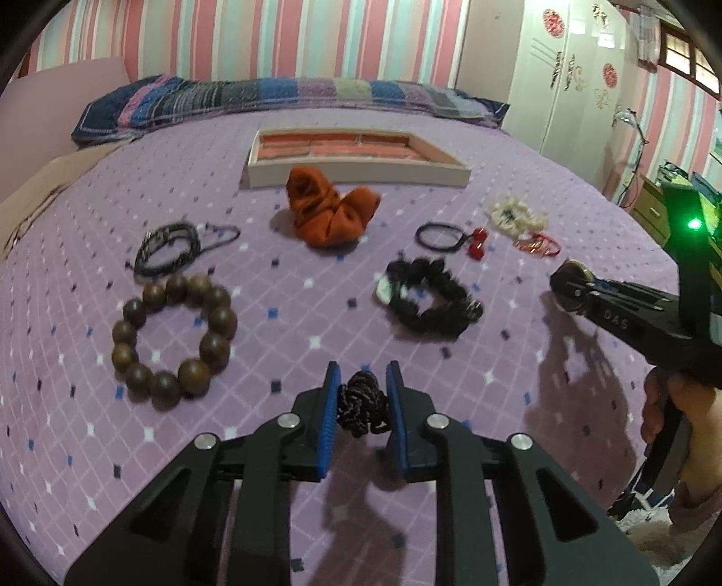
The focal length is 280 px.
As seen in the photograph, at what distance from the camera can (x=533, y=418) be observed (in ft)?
0.477

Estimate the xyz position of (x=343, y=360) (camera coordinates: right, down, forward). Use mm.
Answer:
(-11, 39, 162)

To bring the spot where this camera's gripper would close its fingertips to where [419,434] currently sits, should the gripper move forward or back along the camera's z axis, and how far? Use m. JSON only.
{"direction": "back", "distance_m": 0.060}

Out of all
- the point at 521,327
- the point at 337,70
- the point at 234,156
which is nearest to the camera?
the point at 521,327

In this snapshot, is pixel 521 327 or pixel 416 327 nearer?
pixel 416 327

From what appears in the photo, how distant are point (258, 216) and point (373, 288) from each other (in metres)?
0.150

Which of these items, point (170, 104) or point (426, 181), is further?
point (170, 104)

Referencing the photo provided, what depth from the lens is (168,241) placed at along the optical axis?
21.9 cm

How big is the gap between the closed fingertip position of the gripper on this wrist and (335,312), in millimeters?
62

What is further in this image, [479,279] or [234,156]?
[234,156]

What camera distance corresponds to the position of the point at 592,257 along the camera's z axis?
305 millimetres

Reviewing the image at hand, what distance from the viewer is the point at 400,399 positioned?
0.286 ft

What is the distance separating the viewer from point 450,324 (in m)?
0.173

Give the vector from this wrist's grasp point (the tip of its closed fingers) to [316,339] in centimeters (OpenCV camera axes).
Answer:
(-2.8, -0.8, 3.9)

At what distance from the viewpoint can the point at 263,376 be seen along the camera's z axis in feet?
0.487

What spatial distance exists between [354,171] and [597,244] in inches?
16.65

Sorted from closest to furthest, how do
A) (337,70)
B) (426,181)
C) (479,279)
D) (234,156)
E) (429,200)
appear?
(479,279)
(429,200)
(426,181)
(234,156)
(337,70)

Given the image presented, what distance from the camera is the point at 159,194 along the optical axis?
300 millimetres

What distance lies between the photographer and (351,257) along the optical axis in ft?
0.752

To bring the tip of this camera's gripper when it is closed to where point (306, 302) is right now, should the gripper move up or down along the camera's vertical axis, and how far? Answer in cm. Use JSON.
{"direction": "up", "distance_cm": 3.0}

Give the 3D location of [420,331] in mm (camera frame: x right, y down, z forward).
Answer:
(38, 23, 174)

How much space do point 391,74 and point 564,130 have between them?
1250mm

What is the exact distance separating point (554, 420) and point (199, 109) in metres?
1.341

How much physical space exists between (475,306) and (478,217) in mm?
180

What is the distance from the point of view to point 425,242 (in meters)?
0.258

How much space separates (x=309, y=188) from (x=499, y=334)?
0.193 meters

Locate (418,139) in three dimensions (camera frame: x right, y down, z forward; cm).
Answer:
(12.2, -32.9, 51.3)
